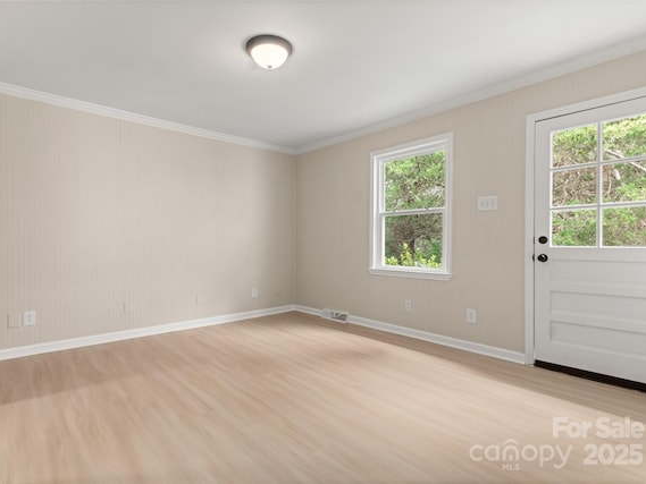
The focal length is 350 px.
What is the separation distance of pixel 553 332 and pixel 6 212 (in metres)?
4.99

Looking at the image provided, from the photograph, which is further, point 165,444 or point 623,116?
point 623,116

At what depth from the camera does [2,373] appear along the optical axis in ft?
9.16

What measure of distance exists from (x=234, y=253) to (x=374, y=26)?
3.35m

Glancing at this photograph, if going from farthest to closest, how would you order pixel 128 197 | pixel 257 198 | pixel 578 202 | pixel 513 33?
1. pixel 257 198
2. pixel 128 197
3. pixel 578 202
4. pixel 513 33

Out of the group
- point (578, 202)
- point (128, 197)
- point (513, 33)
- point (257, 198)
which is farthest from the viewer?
point (257, 198)

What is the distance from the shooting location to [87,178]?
363 centimetres

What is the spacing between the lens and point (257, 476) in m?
1.61

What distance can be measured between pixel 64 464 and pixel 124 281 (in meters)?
2.53

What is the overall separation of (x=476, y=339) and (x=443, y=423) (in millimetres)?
1631

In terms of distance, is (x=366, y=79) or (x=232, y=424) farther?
(x=366, y=79)

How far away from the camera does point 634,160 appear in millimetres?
2741

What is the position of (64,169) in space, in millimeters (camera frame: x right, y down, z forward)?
(-2635, -738, 3476)

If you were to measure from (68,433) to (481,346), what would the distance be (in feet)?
11.0

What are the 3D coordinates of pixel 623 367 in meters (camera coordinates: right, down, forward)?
(2.23, 0.94, 2.74)

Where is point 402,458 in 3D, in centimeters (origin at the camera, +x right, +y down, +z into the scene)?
(39, 107, 177)

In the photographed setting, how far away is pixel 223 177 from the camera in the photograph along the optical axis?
15.6 ft

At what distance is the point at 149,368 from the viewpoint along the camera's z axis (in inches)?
116

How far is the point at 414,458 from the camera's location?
5.83ft

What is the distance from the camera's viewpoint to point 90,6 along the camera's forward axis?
6.91ft

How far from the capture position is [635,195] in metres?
2.74

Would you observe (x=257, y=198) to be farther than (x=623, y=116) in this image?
Yes

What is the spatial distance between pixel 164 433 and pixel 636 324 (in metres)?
3.29
